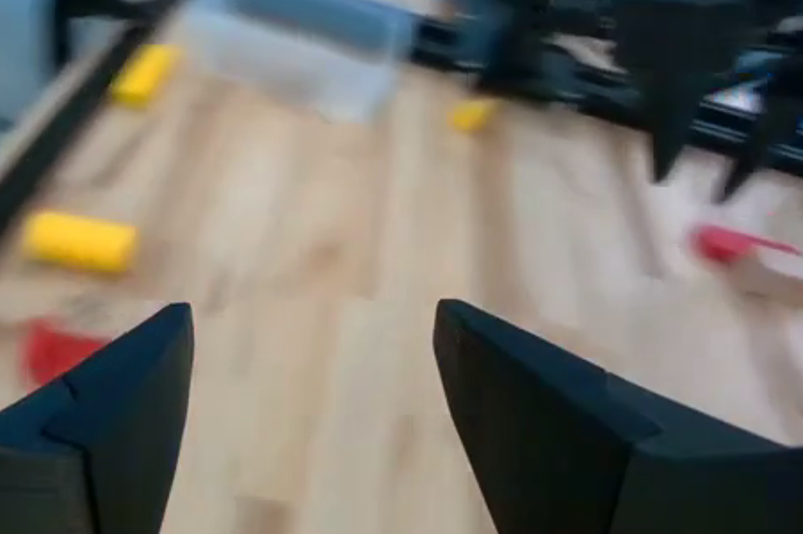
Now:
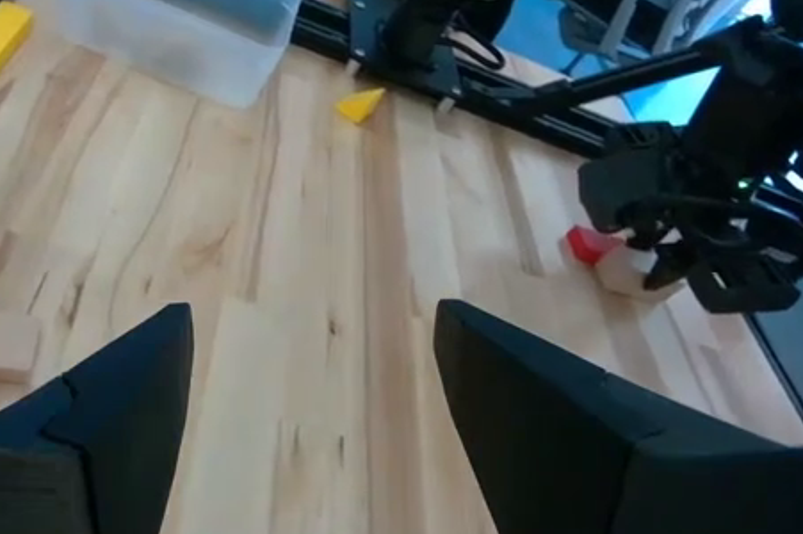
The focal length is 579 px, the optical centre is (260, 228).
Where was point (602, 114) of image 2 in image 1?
[738, 107]
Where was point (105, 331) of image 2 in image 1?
[245, 322]
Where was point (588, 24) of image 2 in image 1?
hidden
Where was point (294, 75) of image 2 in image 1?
[406, 90]
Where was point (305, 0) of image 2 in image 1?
[411, 18]
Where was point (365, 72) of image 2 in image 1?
[483, 83]
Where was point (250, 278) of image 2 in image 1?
[368, 277]
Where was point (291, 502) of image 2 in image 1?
[410, 473]
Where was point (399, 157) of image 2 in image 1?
[510, 163]
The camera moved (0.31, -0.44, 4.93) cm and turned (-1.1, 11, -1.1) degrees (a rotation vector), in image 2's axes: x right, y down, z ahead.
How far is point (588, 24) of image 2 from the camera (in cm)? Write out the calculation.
Same point in image 1: hidden, so can't triangulate
Estimated depth ≈ 229.1 cm
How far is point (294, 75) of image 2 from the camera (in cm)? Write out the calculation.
Same point in image 1: (406, 90)
Lens distortion: small
Without the rotation = (406, 90) rotated by (1.1, -11, 1.1) degrees = (295, 84)
Parallax in y = 84 − 75 = 9 px, too small to triangulate
Estimated depth ≈ 54.3 cm
